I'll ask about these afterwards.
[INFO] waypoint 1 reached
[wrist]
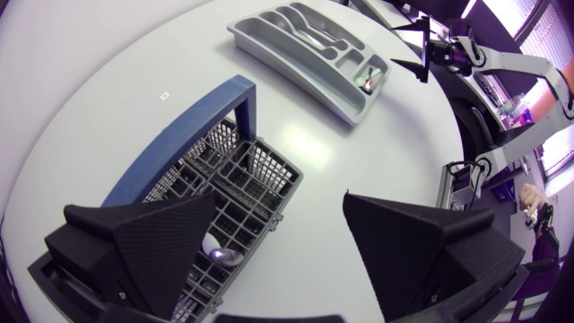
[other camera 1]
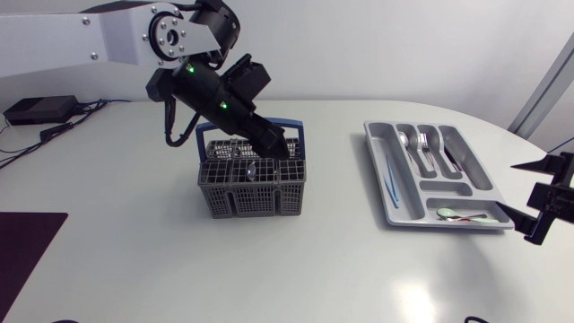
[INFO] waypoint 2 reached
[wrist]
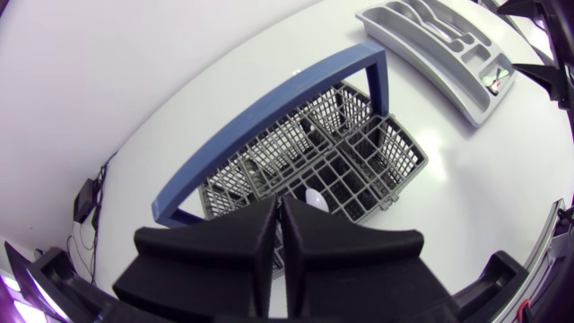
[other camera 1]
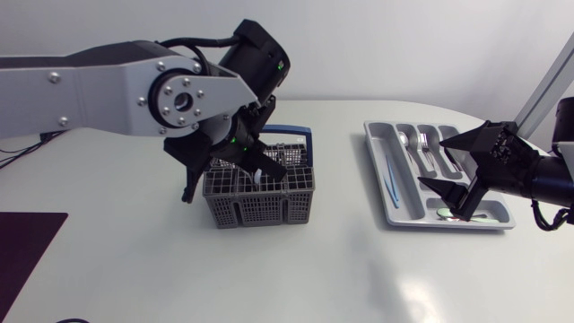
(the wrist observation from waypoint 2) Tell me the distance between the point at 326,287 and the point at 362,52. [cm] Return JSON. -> {"answer_cm": 13.1}
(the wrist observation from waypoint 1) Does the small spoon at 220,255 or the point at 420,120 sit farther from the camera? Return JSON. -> {"answer": "point at 420,120"}
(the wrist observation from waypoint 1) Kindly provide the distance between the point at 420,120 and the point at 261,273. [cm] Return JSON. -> {"answer_cm": 52.9}
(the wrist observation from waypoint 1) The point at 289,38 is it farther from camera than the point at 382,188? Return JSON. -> {"answer": true}
